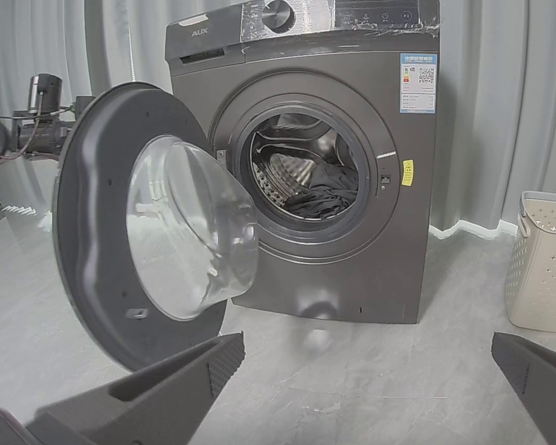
Input: depth of the machine near (330, 82)
Output: 0.464 m
Input: Tell me the distance between the machine near (330, 82) and the spot at (529, 72).
Output: 0.878 m
Input: Range to the spot at (311, 48)?
Output: 0.439 m
Input: What is the Euclidean distance between the spot at (267, 201) and the spot at (423, 110)?
Output: 0.455 m
Input: Given the spot at (423, 110) and the spot at (542, 194), return the one closer to the camera.
Output: the spot at (423, 110)
